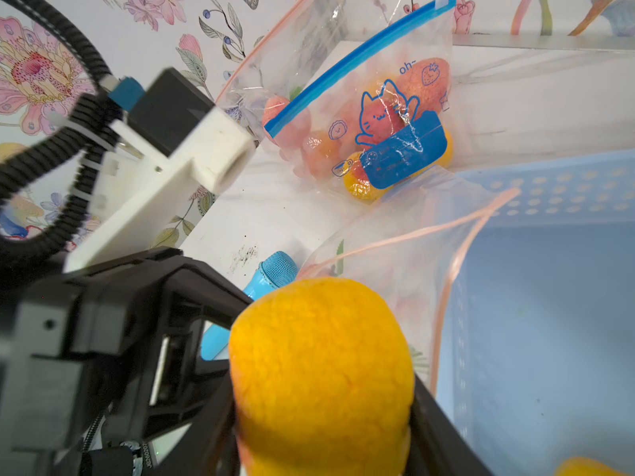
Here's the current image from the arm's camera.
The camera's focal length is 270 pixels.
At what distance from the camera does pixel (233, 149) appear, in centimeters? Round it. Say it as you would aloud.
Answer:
Eleven centimetres
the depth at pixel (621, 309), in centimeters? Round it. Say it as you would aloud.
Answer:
Twenty-one centimetres
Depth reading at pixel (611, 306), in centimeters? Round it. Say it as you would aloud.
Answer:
Twenty-one centimetres
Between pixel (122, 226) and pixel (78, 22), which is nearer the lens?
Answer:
Pixel (122, 226)
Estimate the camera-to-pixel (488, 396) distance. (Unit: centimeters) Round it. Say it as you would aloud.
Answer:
Twenty-three centimetres
